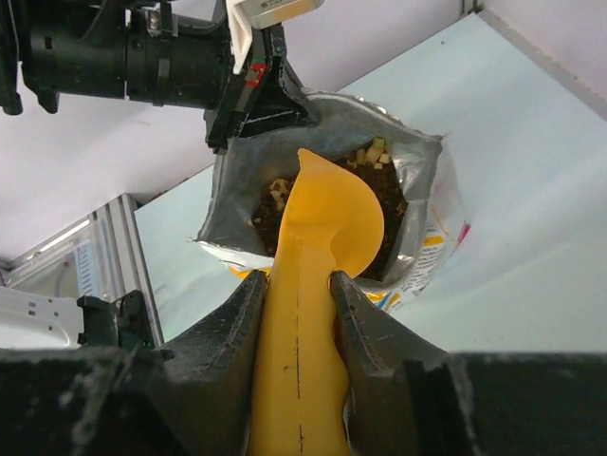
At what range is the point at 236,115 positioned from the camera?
0.280 m

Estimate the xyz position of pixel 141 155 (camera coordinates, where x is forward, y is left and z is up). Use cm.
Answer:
(73.2, 29.2, 13.1)

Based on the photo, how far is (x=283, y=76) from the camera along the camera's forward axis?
0.946 feet

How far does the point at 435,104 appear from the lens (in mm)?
651

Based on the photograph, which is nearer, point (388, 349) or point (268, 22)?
point (388, 349)

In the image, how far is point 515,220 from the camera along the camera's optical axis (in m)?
0.534

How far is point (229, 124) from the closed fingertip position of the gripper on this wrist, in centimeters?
17.4

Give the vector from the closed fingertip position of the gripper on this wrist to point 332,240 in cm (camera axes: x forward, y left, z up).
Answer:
(2.6, -1.4, 1.3)

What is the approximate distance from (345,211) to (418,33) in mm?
697

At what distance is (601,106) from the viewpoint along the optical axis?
1.840 ft

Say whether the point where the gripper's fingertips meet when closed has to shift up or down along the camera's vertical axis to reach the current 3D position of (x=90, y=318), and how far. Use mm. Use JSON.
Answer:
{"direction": "down", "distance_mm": 98}

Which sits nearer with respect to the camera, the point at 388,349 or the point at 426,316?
the point at 388,349

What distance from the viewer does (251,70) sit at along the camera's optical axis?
243 mm

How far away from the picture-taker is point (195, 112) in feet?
2.310

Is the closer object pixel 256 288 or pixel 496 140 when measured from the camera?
pixel 256 288

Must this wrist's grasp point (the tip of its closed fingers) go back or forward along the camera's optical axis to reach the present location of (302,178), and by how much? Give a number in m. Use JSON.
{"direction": "forward", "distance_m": 0.040}

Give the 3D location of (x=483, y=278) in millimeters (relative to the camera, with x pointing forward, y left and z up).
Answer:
(515, -227, -64)

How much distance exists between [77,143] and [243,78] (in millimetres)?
536

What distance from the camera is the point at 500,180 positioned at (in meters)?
0.563

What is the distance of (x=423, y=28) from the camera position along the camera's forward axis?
74.7 centimetres

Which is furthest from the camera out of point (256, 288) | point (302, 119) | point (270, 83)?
point (302, 119)

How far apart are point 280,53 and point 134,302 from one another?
530 millimetres

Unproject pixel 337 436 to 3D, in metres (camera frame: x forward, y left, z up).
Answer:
(0.083, -0.007, -0.043)

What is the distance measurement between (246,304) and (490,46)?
2.364 ft

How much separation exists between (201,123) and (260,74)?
514mm

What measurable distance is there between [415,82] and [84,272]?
669mm

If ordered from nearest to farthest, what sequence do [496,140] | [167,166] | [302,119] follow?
1. [302,119]
2. [496,140]
3. [167,166]
